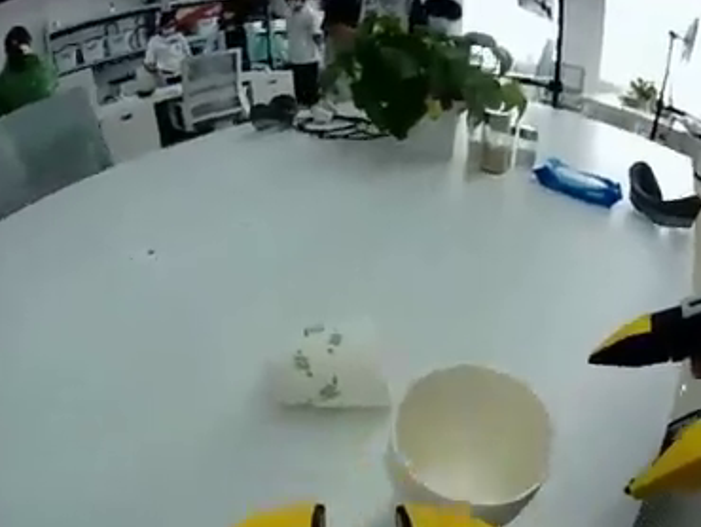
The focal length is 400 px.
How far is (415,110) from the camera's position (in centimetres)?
72.2

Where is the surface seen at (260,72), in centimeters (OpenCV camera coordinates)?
(-69.5, -150.4, 283.4)

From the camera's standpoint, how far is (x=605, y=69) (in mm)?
3733

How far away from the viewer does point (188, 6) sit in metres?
3.868

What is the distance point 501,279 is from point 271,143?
66.4cm

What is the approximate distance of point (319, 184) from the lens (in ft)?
2.197

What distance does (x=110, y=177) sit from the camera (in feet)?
2.652

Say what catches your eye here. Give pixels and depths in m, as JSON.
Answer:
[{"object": "white table", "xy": [122, 319], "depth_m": 0.384}, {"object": "potted plant", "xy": [415, 69], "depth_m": 0.639}, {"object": "single cup", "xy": [328, 366], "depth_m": 0.258}]

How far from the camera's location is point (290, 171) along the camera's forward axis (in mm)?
733

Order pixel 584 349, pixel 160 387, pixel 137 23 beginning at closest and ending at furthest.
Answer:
pixel 160 387, pixel 584 349, pixel 137 23

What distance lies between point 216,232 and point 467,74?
514mm

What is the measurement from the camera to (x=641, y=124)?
7.942ft

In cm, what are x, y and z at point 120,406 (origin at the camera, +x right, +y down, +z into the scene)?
(-20.0, 11.6, 28.8)

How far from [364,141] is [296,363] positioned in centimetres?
72.6

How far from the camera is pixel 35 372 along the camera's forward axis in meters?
0.314

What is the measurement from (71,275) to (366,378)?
1.504ft

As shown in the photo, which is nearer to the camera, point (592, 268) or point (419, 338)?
point (419, 338)

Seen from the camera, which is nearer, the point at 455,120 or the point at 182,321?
the point at 182,321
